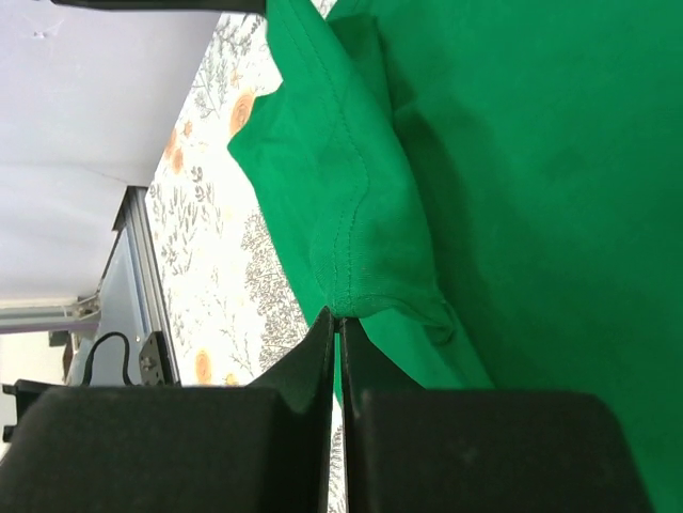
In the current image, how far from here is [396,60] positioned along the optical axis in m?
0.213

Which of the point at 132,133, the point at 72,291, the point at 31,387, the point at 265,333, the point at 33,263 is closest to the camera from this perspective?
the point at 265,333

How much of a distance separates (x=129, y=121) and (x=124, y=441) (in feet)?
1.738

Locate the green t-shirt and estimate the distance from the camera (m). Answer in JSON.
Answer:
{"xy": [512, 160], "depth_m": 0.166}

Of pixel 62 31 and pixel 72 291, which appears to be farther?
pixel 72 291

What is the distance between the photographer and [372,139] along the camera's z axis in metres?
0.175

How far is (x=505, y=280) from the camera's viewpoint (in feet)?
0.545

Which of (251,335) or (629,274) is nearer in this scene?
(629,274)

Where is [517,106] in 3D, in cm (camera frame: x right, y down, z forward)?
(7.0, -6.1, 16.5)

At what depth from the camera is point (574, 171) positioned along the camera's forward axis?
0.148 m

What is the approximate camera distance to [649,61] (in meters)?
0.132

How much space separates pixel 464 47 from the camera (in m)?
0.184

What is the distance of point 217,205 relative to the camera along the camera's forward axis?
1.216ft

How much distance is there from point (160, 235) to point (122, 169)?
124 millimetres

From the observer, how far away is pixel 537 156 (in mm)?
159

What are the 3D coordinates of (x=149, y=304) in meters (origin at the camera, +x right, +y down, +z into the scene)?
(-0.230, 0.051, 0.499)

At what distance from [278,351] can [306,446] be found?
24.6 cm

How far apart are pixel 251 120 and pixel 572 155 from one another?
224mm
